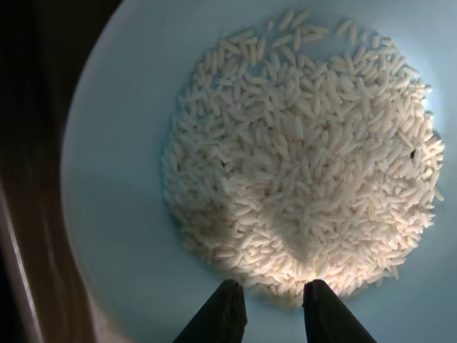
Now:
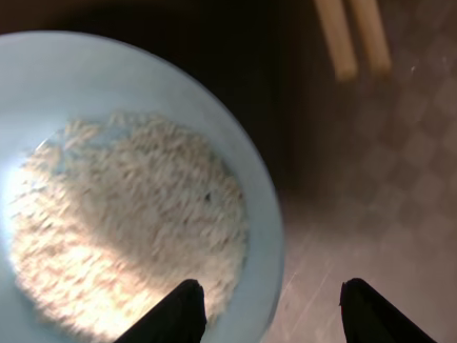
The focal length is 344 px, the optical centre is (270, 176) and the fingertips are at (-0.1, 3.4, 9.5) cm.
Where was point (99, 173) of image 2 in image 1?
[310, 91]
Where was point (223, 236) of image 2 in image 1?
[416, 200]
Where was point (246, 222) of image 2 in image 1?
[435, 191]
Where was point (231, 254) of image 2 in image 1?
[417, 222]
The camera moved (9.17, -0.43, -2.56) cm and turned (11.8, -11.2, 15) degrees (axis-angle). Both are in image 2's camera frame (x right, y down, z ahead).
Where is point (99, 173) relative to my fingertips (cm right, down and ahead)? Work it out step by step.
Same point in image 1: (310, 91)
Lens distortion: small
Corrected for the turn = (310, 91) rotated by (-11.8, 11.2, -15) degrees = (363, 145)
Disparity in x = 363 - 99 = 264 px
Pixels from centre = 363 - 270 = 93 px
Depth = (focal length * move right - pixels from centre * move ahead) / disparity = (344 * 9.17 - 93 * (-2.56)) / 264 = (3154.48 - (-238.08)) / 264 = 3392.56 / 264 = 12.9 cm
Right of the camera = (x - centre x) * depth / focal length = (99 - 270) * 12.9 / 344 = -6.4 cm
Down from the camera = (y - centre y) * depth / focal length = (173 - 176) * 12.9 / 344 = -0.1 cm
Offset = (right, down, depth) - fingertips = (-6.4, -0.1, 12.9) - (-0.1, 3.4, 9.5) = (-6.3, -3.5, 3.4) cm
If I closed now, would that point be between the fingertips? no
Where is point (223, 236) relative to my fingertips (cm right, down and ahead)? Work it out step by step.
Same point in image 1: (416, 200)
Lens distortion: small
Corrected for the turn = (416, 200) rotated by (-11.8, 11.2, -15) degrees = (520, 225)
Disparity in x = 520 - 223 = 297 px
Pixels from centre = 520 - 270 = 250 px
Depth = (focal length * move right - pixels from centre * move ahead) / disparity = (344 * 9.17 - 250 * (-2.56)) / 297 = (3154.48 - (-640)) / 297 = 3794.48 / 297 = 12.8 cm
Right of the camera = (x - centre x) * depth / focal length = (223 - 270) * 12.8 / 344 = -1.7 cm
Down from the camera = (y - centre y) * depth / focal length = (236 - 176) * 12.8 / 344 = 2.2 cm
Offset = (right, down, depth) - fingertips = (-1.7, 2.2, 12.8) - (-0.1, 3.4, 9.5) = (-1.6, -1.2, 3.3) cm
If I closed now, would that point be between the fingertips? no
